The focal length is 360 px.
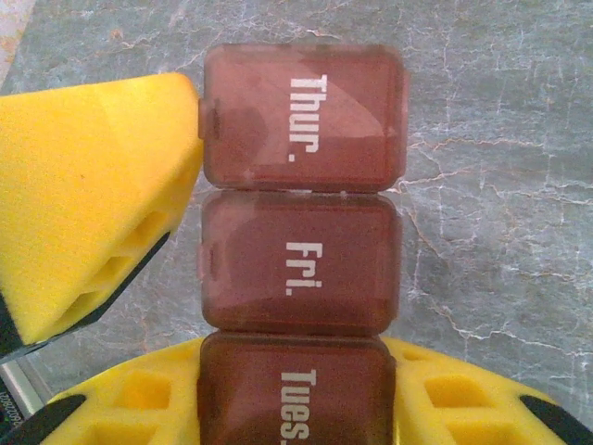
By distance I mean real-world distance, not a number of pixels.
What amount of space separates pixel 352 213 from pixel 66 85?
0.37 meters

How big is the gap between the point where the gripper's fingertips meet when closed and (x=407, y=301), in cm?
8.3

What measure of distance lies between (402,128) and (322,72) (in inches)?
0.75

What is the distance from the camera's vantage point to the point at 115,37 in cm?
30.5

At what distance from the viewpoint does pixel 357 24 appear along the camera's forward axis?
7.67 inches

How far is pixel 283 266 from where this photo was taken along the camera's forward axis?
0.07m

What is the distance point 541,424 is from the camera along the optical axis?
56mm

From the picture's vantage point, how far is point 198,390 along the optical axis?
7.0 cm

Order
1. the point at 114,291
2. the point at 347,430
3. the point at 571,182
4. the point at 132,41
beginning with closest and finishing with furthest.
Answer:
1. the point at 347,430
2. the point at 114,291
3. the point at 571,182
4. the point at 132,41

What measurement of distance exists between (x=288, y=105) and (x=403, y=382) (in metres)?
0.06

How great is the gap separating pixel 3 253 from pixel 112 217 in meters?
0.02

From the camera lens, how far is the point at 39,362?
11.30 inches

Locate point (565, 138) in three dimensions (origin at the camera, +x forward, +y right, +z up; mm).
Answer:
(142, 105, 32)

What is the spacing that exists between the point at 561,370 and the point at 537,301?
0.03 meters

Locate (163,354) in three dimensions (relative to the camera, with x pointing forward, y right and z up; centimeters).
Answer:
(8.0, -3.0, -3.0)

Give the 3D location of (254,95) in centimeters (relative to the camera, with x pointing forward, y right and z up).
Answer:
(7.1, -0.9, 2.5)

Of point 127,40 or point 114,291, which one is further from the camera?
point 127,40

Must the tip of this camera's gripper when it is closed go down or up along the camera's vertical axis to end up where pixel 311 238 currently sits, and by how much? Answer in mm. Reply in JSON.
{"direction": "up", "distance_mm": 31}

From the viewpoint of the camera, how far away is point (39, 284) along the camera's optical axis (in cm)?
7.5

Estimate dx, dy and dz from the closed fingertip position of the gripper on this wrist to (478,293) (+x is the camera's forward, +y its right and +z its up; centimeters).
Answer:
(5.5, 7.3, 0.5)

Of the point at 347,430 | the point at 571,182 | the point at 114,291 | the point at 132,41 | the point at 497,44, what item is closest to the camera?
the point at 347,430

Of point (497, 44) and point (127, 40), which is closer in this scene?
point (497, 44)

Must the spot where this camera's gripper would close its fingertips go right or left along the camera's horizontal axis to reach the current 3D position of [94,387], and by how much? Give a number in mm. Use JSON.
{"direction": "left", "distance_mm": 38}

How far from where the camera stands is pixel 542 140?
14.6 cm

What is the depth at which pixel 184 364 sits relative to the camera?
75 mm

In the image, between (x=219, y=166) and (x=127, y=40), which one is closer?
(x=219, y=166)

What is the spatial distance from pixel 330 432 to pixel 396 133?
0.196ft
